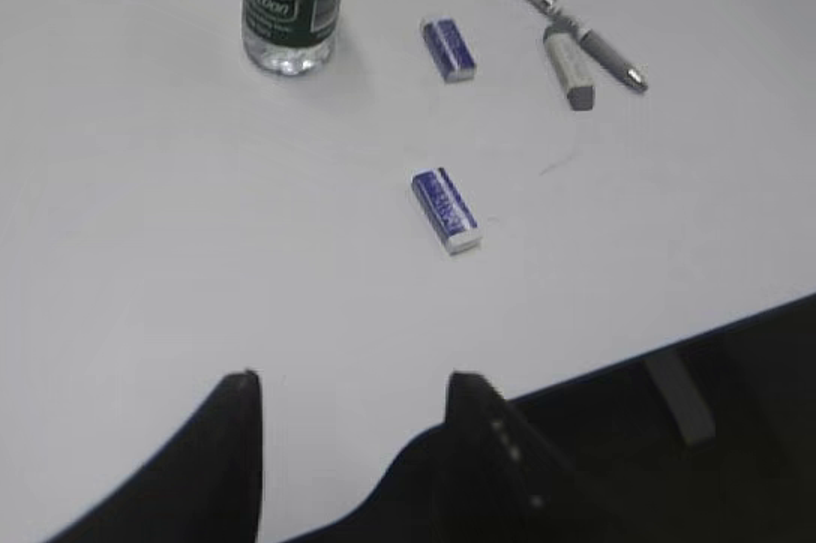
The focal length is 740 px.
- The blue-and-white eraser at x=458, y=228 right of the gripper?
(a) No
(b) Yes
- (b) Yes
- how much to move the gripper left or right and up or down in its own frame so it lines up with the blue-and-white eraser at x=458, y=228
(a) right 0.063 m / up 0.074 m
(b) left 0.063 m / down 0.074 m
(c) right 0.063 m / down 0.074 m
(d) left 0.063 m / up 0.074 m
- (c) right 0.063 m / down 0.074 m
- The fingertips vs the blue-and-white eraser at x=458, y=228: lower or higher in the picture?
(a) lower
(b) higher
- (a) lower
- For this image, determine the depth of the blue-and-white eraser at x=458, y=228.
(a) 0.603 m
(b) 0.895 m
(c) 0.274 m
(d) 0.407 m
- (d) 0.407 m
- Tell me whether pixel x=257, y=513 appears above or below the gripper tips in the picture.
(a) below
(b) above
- (a) below
